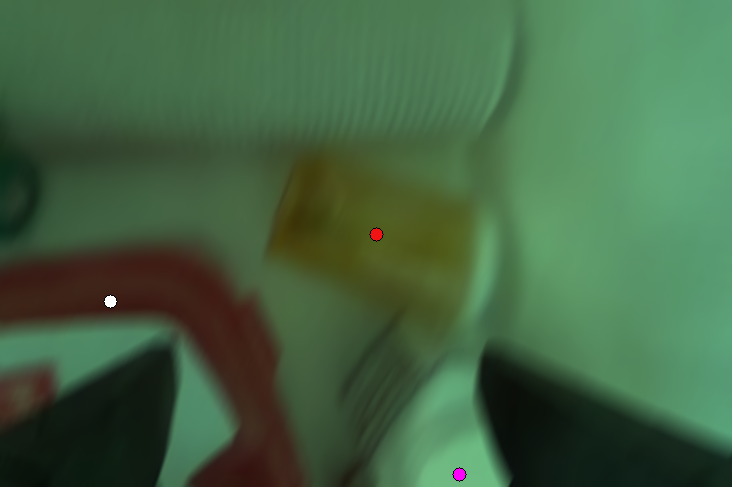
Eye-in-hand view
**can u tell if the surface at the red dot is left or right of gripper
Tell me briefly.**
Confirmed: right.

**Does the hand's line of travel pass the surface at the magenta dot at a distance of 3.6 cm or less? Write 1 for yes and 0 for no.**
0

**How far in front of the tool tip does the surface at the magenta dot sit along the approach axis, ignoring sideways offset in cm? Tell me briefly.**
1.8 cm or so.

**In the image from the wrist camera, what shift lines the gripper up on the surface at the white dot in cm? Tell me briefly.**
Shift 5.1 cm left and 0.8 cm up.

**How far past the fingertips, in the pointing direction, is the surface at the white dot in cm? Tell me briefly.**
Roughly 1.9 cm ahead of the tips.

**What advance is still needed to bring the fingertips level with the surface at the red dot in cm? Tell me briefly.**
That'd be 7.3 cm.

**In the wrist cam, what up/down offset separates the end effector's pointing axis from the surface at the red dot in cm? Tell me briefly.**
Around 0.9 cm up, I think.

